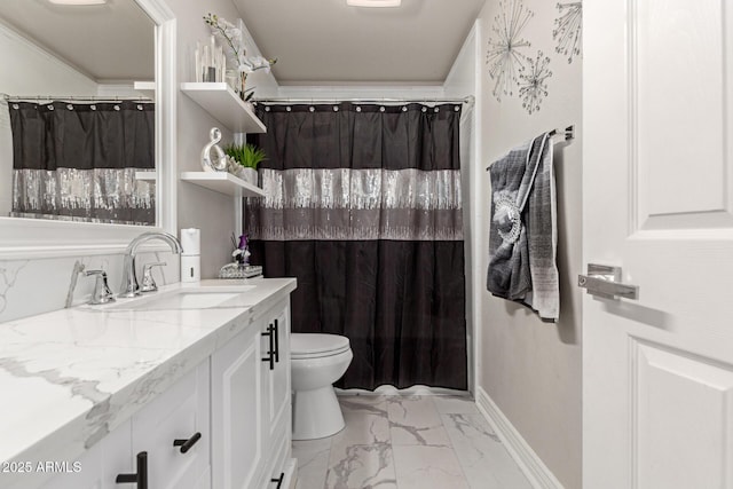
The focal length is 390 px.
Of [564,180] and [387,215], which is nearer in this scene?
[564,180]

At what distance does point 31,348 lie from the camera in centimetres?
62

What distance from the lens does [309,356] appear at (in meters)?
1.98

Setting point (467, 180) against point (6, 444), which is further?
point (467, 180)

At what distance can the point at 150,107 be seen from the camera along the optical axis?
1427mm

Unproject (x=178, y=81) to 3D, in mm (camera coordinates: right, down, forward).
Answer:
(-771, -666, 1600)

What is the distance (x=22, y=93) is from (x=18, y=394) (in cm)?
80

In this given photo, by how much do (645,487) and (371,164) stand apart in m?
2.18

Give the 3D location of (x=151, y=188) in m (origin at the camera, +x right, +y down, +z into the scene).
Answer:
(-0.79, -0.21, 1.44)

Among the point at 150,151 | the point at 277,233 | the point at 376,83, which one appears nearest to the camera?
the point at 150,151

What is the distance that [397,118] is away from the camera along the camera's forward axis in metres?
2.61

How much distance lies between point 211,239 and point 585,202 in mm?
1715

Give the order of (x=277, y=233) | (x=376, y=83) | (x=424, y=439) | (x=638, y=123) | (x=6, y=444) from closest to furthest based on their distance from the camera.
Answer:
1. (x=6, y=444)
2. (x=638, y=123)
3. (x=424, y=439)
4. (x=277, y=233)
5. (x=376, y=83)

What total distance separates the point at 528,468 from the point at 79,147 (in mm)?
2055

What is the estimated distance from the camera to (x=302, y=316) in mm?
2598

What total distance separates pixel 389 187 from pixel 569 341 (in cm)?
151

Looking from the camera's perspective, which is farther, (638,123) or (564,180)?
(564,180)

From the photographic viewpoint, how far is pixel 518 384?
6.13ft

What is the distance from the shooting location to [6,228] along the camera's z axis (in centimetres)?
83

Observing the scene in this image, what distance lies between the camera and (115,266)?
3.92ft

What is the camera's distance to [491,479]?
1.70m

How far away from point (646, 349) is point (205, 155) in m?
1.69

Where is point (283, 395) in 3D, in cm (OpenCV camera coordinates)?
(-32, 59, 151)
